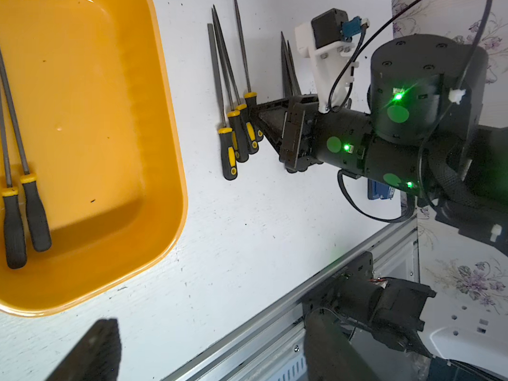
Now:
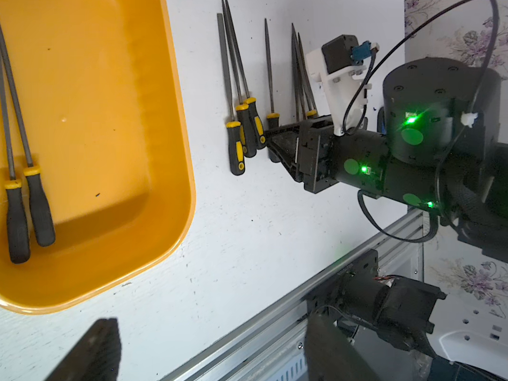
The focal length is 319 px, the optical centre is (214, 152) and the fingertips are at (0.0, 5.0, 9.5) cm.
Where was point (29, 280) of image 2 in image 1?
[26, 285]
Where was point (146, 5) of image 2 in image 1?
[137, 17]
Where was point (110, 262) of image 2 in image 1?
[105, 266]
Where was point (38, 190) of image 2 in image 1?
[34, 197]
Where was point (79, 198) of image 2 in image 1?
[75, 204]
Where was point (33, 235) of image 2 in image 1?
[29, 241]
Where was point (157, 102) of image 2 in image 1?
[149, 110]
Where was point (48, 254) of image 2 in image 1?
[44, 259]
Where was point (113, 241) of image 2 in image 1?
[108, 246]
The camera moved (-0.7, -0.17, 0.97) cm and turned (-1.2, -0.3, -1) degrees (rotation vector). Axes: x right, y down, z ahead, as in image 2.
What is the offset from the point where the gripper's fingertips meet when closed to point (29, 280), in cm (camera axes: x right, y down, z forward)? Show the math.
Match in image 1: (26, 285)
Lens distortion: small
With the camera's turn undone = (26, 285) rotated by (1.2, 0.3, 1) degrees = (28, 274)
Shift in y = 274 - 280 = -6 px, too small to triangulate
Estimated depth ≈ 24.1 cm
Right of the camera ≈ -14.1 cm
Down from the camera ≈ 9.1 cm
Offset = (right, down, depth) - fingertips = (-14.1, 9.1, 24.1) - (0.0, 5.0, 9.5) = (-14.1, 4.1, 14.6) cm
If I closed now, would that point be between the fingertips? no
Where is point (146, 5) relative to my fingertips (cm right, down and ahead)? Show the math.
Match in image 1: (137, 17)
Lens distortion: small
With the camera's turn undone = (137, 17) rotated by (1.2, 0.3, 1) degrees = (141, 8)
Shift in x = 141 - 146 = -5 px, too small to triangulate
Estimated depth ≈ 26.7 cm
Right of the camera ≈ -5.8 cm
Down from the camera ≈ -11.5 cm
Offset = (right, down, depth) - fingertips = (-5.8, -11.5, 26.7) - (0.0, 5.0, 9.5) = (-5.8, -16.5, 17.2) cm
If I closed now, would that point be between the fingertips? no
